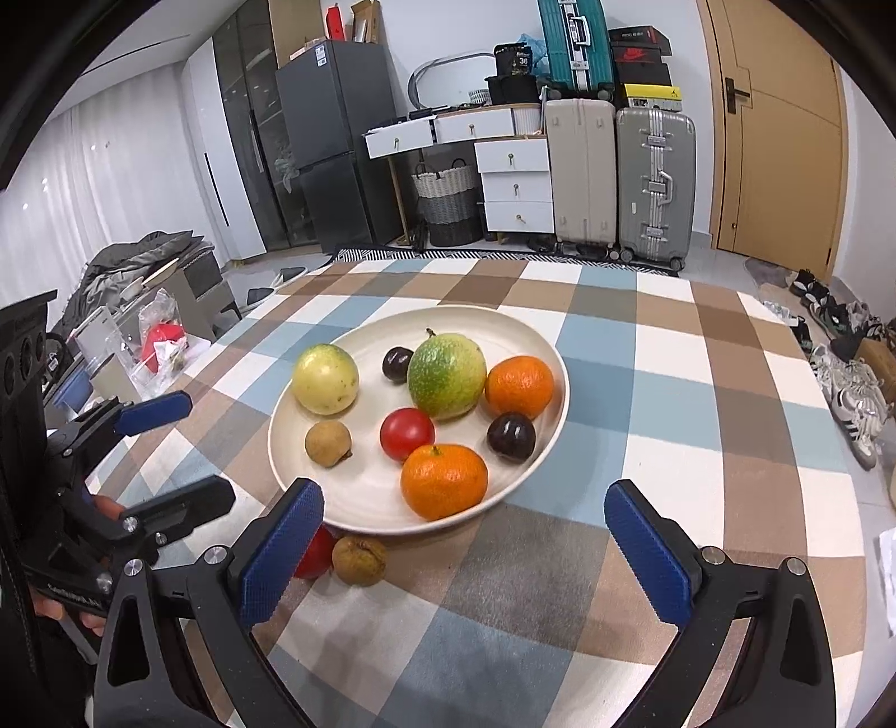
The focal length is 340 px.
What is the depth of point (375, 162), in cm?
163.1
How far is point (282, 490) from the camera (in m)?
0.196
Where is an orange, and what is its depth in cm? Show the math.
Position in the image: (443, 479)
Edges: (402, 492), (485, 464)
Size in pixels = √((485 − 402)² + (492 − 464)²) = 88 px
Physical size ≈ 4.1 cm
Depth = focal length × physical size / size in pixels = 340 × 4.1 / 88 = 15.8 cm
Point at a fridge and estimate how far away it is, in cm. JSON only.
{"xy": [340, 180], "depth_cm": 167.8}
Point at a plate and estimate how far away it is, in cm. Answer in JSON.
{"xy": [362, 494], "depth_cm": 18.4}
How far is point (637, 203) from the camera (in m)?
1.179
